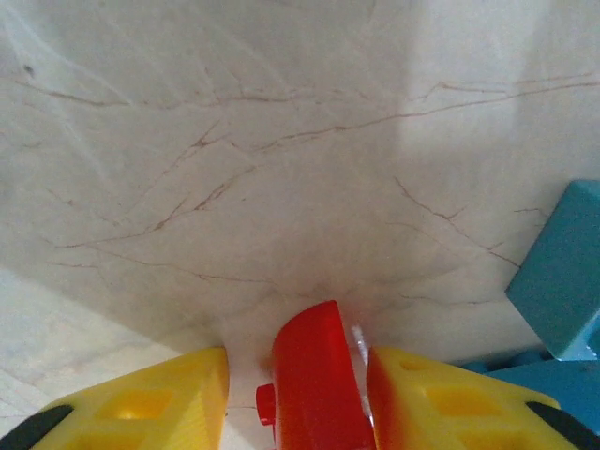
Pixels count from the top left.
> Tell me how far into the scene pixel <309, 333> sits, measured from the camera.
Estimated at 8.0 centimeters.
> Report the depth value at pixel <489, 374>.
I'd say 10.0 centimeters.
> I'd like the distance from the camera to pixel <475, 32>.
5.4 centimeters or so.
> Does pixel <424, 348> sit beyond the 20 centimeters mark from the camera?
no
